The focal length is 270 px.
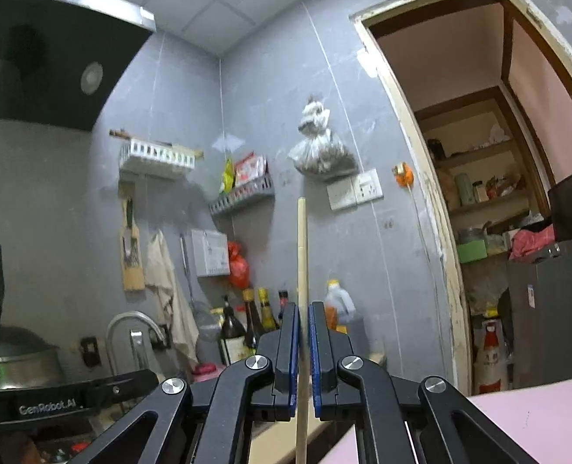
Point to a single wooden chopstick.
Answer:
(301, 264)

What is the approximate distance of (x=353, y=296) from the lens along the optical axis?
0.78 metres

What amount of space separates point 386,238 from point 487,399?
1.729 ft

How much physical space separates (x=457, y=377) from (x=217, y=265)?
2.819 ft

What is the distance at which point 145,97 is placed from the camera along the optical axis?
34.74 inches

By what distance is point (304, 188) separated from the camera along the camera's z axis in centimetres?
91.1

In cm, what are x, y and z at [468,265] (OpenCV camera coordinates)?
(130.4, 23.6, 159.3)

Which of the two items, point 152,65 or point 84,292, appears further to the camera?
point 152,65

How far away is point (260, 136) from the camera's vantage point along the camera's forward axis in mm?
1055

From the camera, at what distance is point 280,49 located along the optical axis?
103.8cm

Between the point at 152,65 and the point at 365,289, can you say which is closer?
the point at 365,289

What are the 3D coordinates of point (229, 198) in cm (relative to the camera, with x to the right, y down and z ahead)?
(-20.9, -12.5, 97.7)

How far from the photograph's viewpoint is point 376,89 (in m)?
0.77

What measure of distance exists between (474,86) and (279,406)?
2360mm

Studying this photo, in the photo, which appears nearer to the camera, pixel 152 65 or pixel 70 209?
pixel 70 209

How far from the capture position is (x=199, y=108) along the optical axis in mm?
1116

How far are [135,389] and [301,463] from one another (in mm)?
116

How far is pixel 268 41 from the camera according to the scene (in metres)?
1.09
